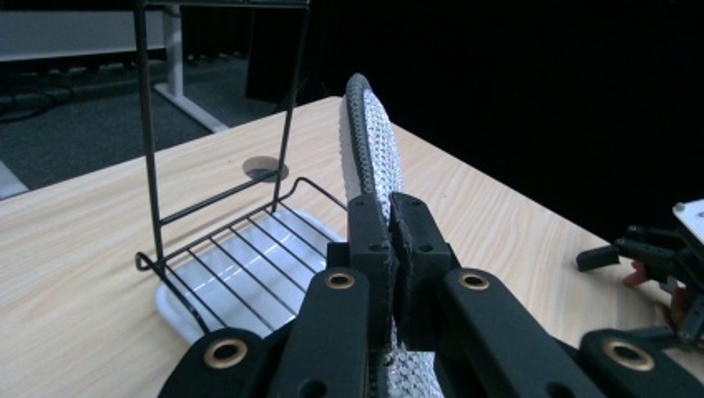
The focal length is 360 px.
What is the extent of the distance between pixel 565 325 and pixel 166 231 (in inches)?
14.34

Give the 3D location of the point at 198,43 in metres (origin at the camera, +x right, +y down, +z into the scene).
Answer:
(-0.909, -0.919, 2.117)

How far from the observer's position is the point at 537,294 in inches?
14.02

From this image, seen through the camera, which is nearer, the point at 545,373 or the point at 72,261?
the point at 545,373

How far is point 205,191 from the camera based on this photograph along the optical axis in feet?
1.131

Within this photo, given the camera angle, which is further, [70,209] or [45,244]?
[70,209]

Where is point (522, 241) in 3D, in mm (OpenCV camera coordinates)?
(198, 49, 418)

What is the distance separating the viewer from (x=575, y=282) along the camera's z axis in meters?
0.385

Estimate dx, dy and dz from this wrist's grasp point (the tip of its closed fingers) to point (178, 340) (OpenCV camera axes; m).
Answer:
(-0.122, 0.084, 0.119)

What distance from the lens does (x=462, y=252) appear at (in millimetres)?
374

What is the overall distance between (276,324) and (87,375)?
110 mm

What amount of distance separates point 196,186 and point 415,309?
1.031 feet

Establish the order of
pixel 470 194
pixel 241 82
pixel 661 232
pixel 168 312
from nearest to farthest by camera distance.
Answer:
pixel 168 312 → pixel 661 232 → pixel 470 194 → pixel 241 82

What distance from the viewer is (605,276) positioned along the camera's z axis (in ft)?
1.336

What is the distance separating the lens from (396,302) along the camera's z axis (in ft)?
0.289

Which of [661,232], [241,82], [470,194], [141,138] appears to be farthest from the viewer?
[241,82]

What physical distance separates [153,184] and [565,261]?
0.419 metres

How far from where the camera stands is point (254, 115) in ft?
5.956

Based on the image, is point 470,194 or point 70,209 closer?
point 70,209

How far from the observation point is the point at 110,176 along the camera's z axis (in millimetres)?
329

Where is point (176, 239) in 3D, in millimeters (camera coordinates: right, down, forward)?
(-143, 33, 293)

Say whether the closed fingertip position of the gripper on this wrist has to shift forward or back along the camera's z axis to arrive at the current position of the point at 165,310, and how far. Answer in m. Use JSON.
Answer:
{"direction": "forward", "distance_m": 0.108}

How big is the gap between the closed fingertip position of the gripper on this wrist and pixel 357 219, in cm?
2.3

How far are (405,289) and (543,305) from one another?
1.066ft

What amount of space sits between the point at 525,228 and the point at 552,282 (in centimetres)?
8.4

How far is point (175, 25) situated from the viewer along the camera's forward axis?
155.0cm

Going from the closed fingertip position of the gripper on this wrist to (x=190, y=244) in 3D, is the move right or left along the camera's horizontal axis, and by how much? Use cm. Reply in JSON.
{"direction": "left", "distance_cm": 12.2}
